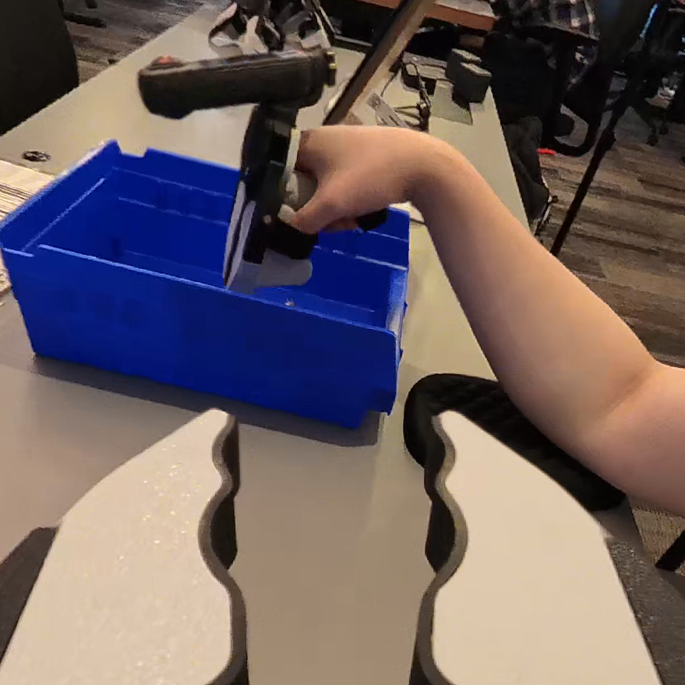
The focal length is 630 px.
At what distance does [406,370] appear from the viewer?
588 mm

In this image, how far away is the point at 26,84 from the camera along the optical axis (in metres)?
1.268

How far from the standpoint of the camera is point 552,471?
1.556 feet

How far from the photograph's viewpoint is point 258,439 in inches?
18.42

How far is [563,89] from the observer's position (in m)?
2.097

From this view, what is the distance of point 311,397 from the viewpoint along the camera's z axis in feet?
1.575

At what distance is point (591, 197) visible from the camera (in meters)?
3.376

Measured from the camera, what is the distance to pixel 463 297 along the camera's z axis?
1.633ft

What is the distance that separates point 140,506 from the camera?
0.307ft
